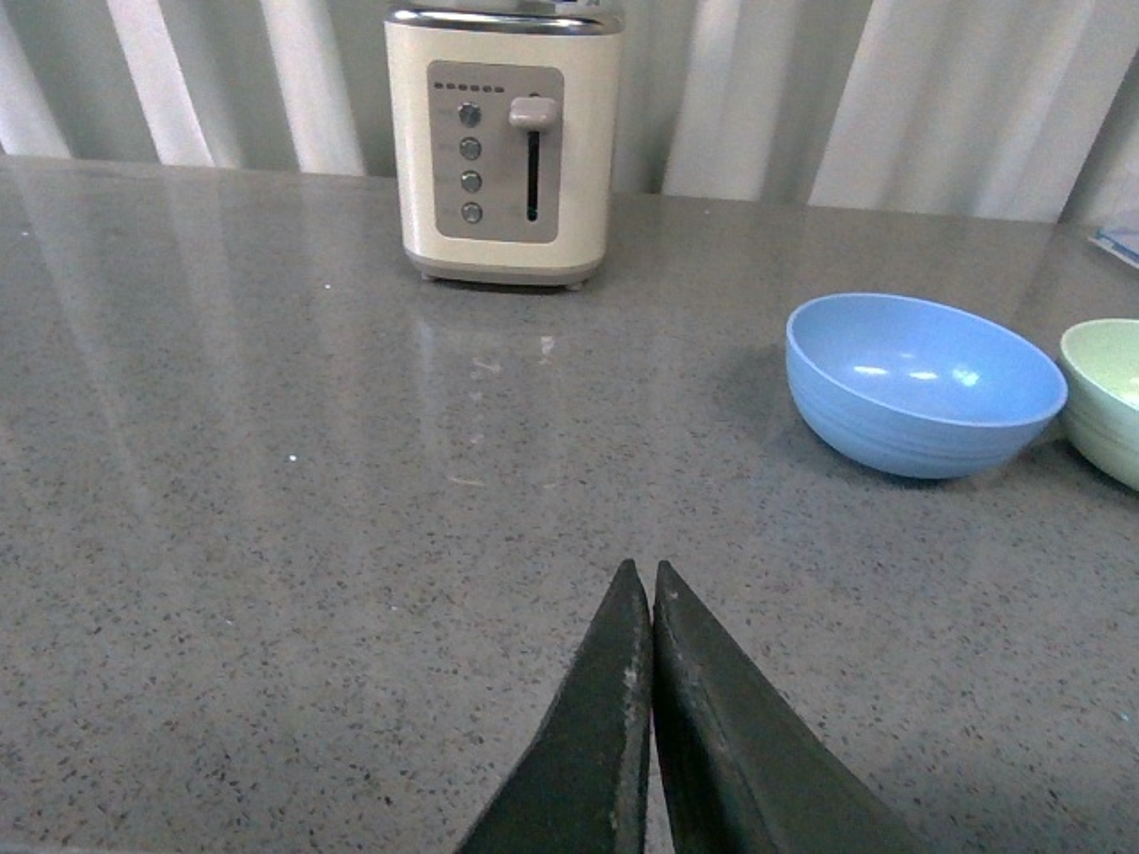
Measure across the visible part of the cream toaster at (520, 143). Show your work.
Physical size ~ 14.1 cm
Opposite edges: (395, 143), (613, 143)
Size in the image = 613 - 395 = 218 px
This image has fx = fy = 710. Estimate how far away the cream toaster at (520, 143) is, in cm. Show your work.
Distance from the camera = focal length * physical size / size in the image = 710 * 14.1 / 218 = 45.9 cm
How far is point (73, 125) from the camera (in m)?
0.751
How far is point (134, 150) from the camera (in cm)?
76.1
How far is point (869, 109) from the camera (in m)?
0.691
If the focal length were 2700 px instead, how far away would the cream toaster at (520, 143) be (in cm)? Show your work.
Distance from the camera = focal length * physical size / size in the image = 2700 * 14.1 / 218 = 174.6 cm
